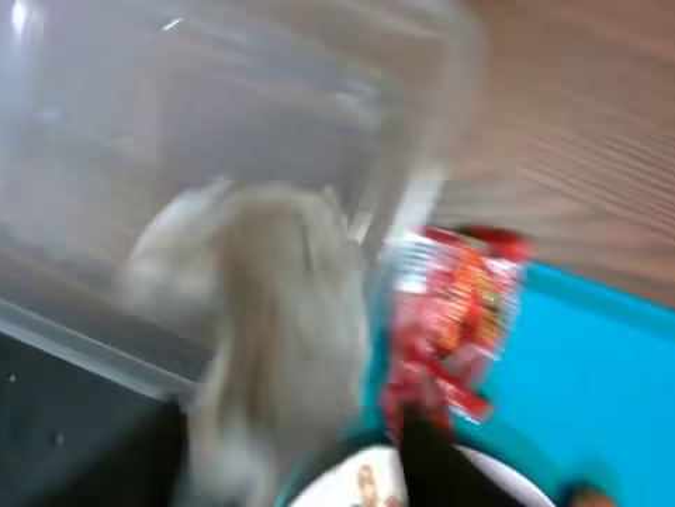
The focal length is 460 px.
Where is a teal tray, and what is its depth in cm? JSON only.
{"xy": [611, 386], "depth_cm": 26.9}
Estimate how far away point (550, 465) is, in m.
0.28
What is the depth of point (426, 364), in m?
0.26
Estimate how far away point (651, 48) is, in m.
0.26
